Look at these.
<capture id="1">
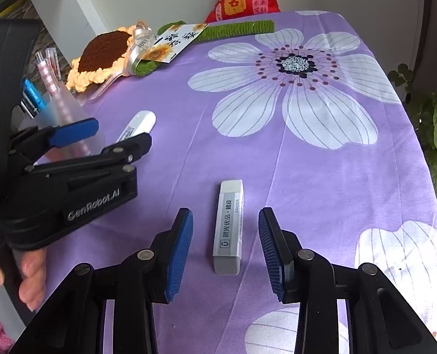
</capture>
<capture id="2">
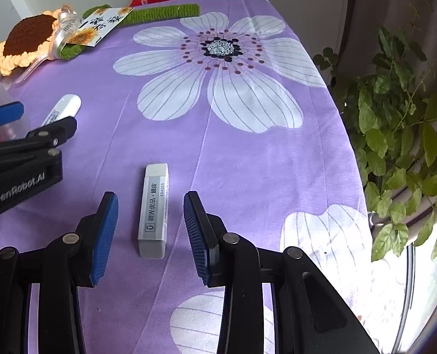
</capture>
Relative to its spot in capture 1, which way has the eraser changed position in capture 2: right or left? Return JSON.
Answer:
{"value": "left"}
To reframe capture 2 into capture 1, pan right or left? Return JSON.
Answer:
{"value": "left"}
